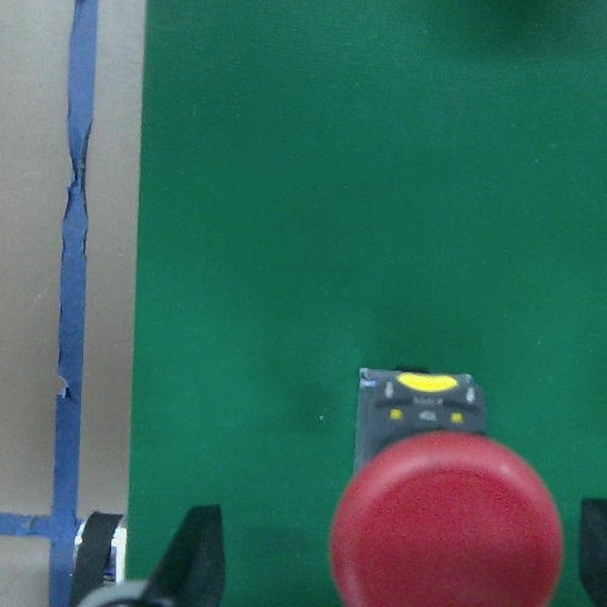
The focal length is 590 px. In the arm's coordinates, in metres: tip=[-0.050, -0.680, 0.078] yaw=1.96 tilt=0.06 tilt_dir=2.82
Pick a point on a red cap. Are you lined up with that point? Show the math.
Red cap: pixel (447, 521)
Going straight down, the gripper lands at: (397, 515)
Error right in the picture ≈ 0.009 m
Error up in the picture ≈ 0.009 m
Picture right, in the arm's axes = (cos(yaw), sin(yaw)) = (cos(1.96), sin(1.96)) = (-0.379, 0.925)
Picture up, in the arm's axes = (-sin(yaw), cos(yaw)) = (-0.925, -0.379)
Move = error right × picture right + error up × picture up = 0.009 × (-0.379, 0.925) + 0.009 × (-0.925, -0.379) = (-0.012, 0.005) m
New position = tip + move = (-0.050, -0.680) + (-0.012, 0.005) = (-0.062, -0.675) m
Distance to move = √((-0.012)² + 0.005²) = 0.013 m
Lined up (within 0.02 m)? 0.013 < 0.02, so yes
